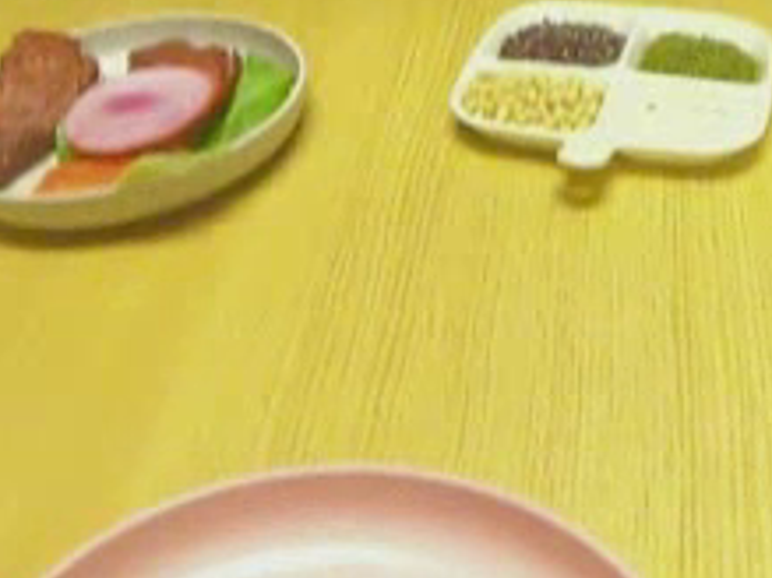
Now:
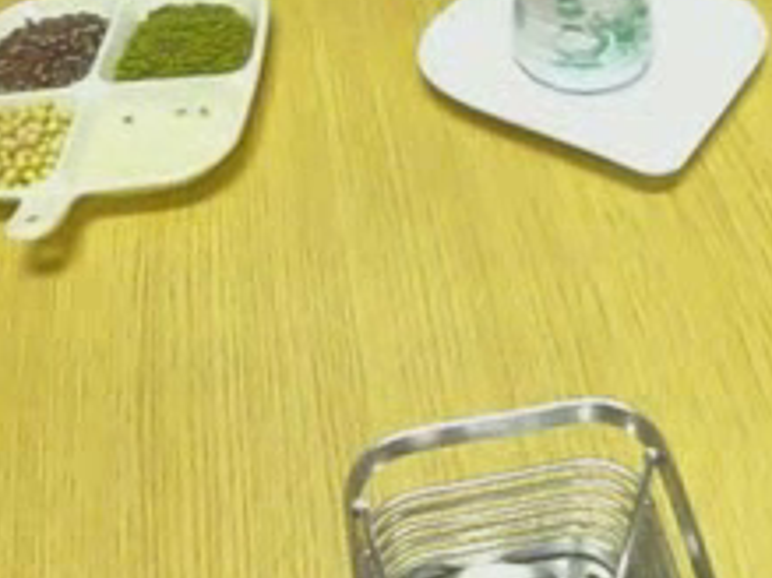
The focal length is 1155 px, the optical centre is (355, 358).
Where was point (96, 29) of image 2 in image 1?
[614, 36]
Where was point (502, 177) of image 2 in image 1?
out of view
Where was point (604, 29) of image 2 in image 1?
out of view
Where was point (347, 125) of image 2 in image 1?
out of view
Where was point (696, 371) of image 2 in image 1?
out of view
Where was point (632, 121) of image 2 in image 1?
out of view
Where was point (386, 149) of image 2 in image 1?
out of view
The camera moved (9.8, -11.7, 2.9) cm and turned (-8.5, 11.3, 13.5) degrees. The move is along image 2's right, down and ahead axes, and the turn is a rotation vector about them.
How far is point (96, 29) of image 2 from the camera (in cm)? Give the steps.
In image 1: (614, 36)
Lens distortion: too large to triangulate
Depth by eye ≈ 55.0 cm
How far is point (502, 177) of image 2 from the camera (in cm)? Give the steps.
In image 1: out of view, so can't triangulate
Depth by eye ≈ 44.9 cm
